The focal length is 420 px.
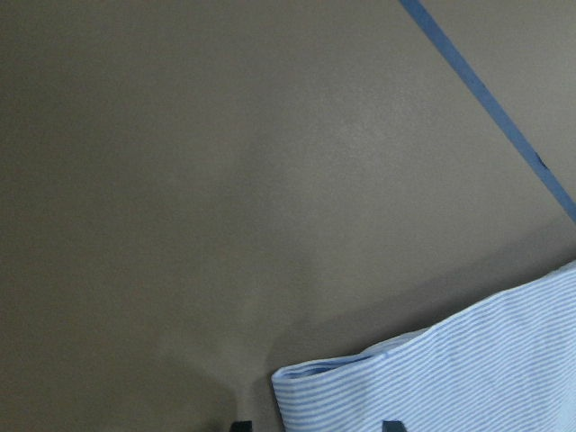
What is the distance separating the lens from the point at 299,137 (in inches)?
6.66

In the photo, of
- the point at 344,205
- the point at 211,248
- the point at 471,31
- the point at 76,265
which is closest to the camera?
the point at 76,265

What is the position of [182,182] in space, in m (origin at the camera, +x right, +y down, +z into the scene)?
(-0.037, -0.013, 0.147)

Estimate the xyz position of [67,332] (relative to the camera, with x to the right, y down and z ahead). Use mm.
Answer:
(-69, 35, 130)

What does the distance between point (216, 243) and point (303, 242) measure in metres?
0.037

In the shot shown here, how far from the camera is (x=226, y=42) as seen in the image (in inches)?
6.09

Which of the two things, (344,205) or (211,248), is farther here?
(344,205)

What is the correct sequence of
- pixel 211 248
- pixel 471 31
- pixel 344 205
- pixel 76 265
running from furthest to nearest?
pixel 471 31 → pixel 344 205 → pixel 211 248 → pixel 76 265

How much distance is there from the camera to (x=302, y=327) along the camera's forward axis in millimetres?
169

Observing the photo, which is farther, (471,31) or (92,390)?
(471,31)

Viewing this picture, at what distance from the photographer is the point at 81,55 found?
0.433ft

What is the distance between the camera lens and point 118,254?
5.39 inches

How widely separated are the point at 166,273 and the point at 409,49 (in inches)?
5.88

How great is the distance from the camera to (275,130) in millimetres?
164

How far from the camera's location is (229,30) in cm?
15.6

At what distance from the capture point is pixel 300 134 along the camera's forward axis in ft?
0.556

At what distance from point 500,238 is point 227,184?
15.8cm

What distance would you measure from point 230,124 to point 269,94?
21 millimetres

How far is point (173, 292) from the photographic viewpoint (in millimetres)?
145

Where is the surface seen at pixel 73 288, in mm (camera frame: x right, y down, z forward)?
(-67, 22, 130)

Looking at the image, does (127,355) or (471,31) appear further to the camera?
(471,31)

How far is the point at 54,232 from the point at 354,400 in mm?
122

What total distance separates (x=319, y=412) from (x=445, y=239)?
0.105 meters
